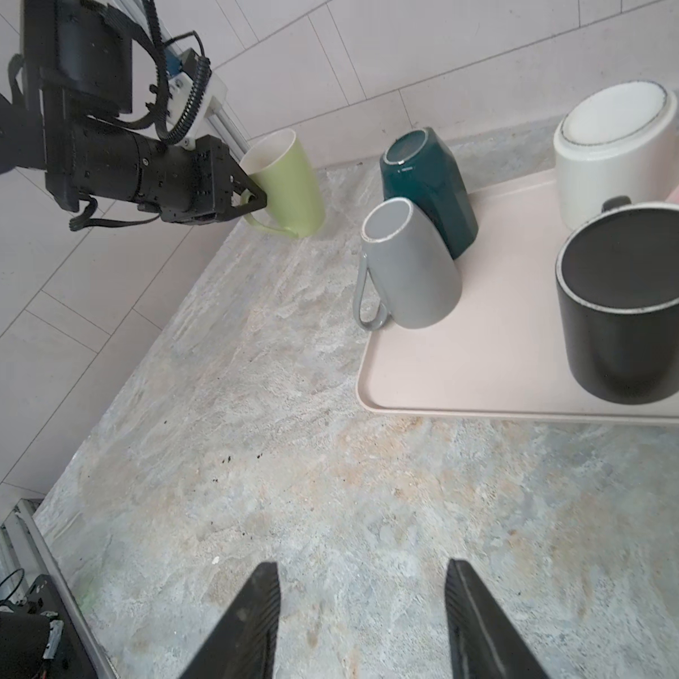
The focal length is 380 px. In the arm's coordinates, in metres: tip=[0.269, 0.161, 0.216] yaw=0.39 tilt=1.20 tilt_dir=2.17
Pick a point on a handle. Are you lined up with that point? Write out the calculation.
Handle: at (377, 321)
Spot straight below the gripper: (520, 649)
Gap right in the image ~ -0.081 m
Gap up in the image ~ 0.281 m
Image right, in the arm's axes = (cos(yaw), sin(yaw)) = (cos(0.39), sin(0.39)) = (0.925, 0.380)
Image up, in the arm's axes = (-sin(yaw), cos(yaw)) = (-0.380, 0.925)
Move = gap right * image right + gap up * image up = -0.081 * (0.925, 0.380) + 0.281 * (-0.380, 0.925) = (-0.182, 0.229) m
Goal = tip + move = (0.269, 0.161) + (-0.182, 0.229) = (0.087, 0.390) m
Length of the move = sqrt((-0.182)**2 + 0.229**2) = 0.293 m
Lined up (within 0.02 m)? 0.293 >= 0.02, so no
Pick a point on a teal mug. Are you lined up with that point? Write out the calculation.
Teal mug: at (419, 171)
Spot straight below the gripper: (520, 649)
Gap right in the image ~ 0.013 m (measured parallel to the ground, though from here the point appears left of the landing spot)
Gap up in the image ~ 0.342 m
Image right, in the arm's axes = (cos(yaw), sin(yaw)) = (cos(0.39), sin(0.39)) = (0.925, 0.380)
Image up, in the arm's axes = (-sin(yaw), cos(yaw)) = (-0.380, 0.925)
Move = gap right * image right + gap up * image up = 0.013 * (0.925, 0.380) + 0.342 * (-0.380, 0.925) = (-0.118, 0.321) m
Goal = tip + move = (0.269, 0.161) + (-0.118, 0.321) = (0.151, 0.482) m
Length of the move = sqrt((-0.118)**2 + 0.321**2) = 0.342 m
Lined up (within 0.02 m)? 0.342 >= 0.02, so no
